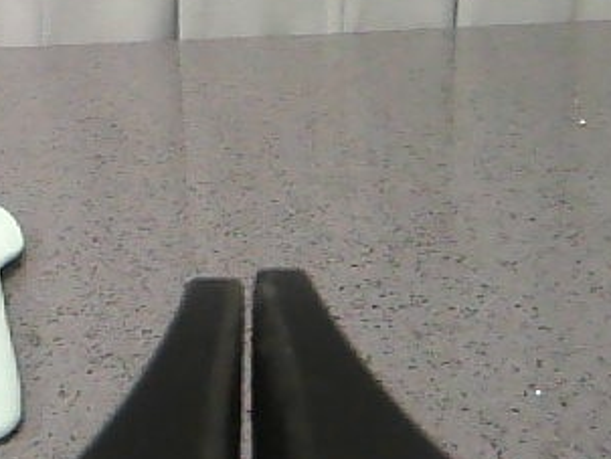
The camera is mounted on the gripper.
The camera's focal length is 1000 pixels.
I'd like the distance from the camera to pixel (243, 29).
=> approximately 77.9 cm
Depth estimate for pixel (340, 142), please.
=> approximately 56.7 cm
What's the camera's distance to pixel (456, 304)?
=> approximately 40.4 cm
